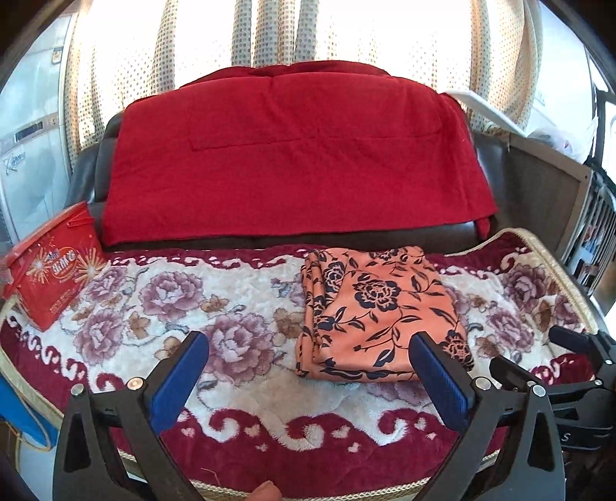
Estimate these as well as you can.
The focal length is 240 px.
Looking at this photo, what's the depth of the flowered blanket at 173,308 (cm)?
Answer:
Estimated at 36.7 centimetres.
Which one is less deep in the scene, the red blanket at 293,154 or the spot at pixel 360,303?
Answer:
The nearer one is the spot at pixel 360,303.
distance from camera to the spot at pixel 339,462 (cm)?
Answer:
The camera is 18.6 centimetres from the spot at pixel 339,462.
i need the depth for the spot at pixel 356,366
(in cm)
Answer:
That's 23.3 centimetres.
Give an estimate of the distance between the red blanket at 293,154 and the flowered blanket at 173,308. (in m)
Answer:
Looks like 0.442 metres.
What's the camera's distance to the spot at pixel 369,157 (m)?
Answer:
Estimated at 0.542 metres.
